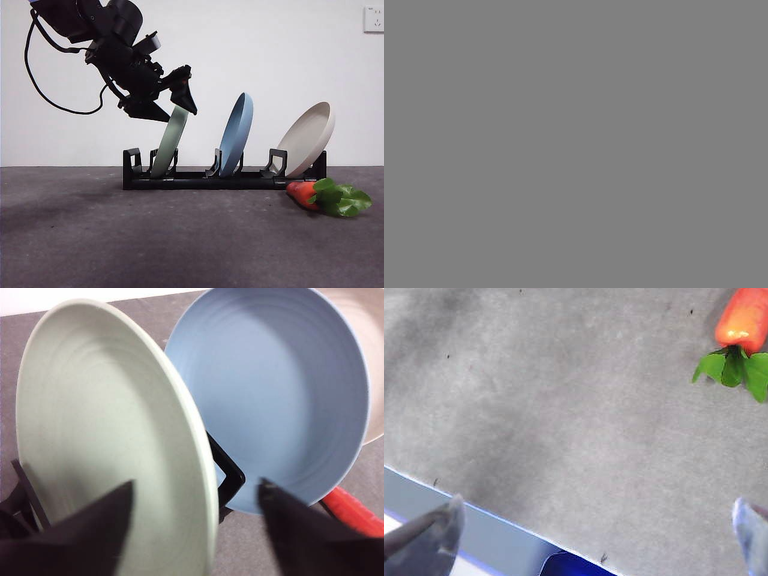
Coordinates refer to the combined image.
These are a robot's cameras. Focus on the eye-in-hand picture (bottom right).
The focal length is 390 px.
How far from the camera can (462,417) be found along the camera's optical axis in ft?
1.529

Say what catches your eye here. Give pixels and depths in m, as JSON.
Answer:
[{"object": "whole carrot", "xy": [754, 291], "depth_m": 0.324}]

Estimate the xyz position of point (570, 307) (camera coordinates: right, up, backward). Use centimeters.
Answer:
(-0.7, 14.0, -44.3)

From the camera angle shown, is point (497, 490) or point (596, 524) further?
point (497, 490)

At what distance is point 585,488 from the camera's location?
0.375 metres

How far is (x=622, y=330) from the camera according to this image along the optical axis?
405 millimetres

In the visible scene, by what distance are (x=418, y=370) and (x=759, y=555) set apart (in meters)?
0.494

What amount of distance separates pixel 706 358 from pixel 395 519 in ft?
1.291

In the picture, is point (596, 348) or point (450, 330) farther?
point (450, 330)

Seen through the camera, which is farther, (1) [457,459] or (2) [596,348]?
(1) [457,459]

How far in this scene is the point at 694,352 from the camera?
0.365 metres

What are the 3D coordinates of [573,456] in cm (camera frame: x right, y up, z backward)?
(-0.3, -2.4, -39.0)

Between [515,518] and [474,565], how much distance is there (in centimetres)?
6.7

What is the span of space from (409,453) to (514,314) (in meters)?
0.209

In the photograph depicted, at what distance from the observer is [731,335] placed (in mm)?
318

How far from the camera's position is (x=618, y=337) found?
40.5 cm

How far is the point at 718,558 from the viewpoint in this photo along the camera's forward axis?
308 millimetres

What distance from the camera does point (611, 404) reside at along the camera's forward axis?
0.388 meters
